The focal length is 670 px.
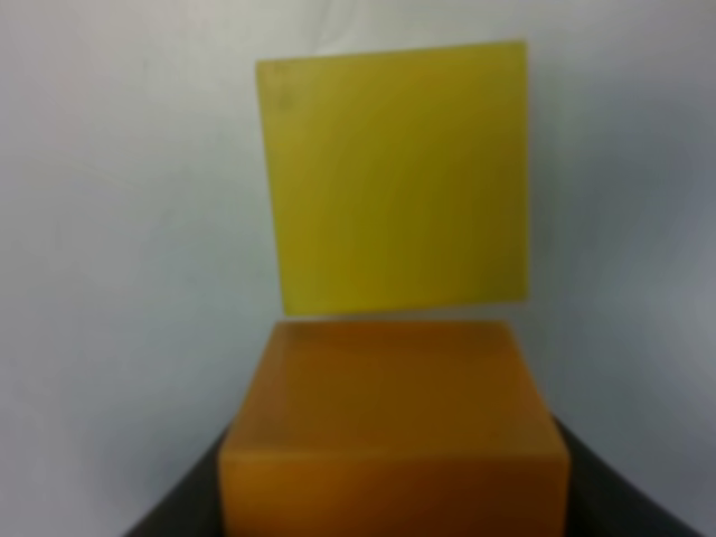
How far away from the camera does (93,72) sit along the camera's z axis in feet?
0.468

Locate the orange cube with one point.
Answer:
(392,437)

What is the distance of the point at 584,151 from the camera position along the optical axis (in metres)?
0.147

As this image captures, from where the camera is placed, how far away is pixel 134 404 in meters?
0.160

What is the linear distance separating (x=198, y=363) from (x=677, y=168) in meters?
0.115

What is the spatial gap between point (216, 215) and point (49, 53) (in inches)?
1.85

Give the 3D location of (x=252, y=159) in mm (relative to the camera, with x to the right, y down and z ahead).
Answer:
(-23, -25, 148)

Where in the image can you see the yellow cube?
(397, 180)

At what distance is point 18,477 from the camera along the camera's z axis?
6.51 inches

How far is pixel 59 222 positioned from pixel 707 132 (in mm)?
141

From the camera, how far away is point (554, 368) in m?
0.158

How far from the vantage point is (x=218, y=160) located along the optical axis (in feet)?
0.487

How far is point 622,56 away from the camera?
5.57 inches

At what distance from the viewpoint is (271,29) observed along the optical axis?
0.142 metres

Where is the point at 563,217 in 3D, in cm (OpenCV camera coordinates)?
(4.6, -1.2, 15.1)

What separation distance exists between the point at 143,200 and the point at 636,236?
0.110m
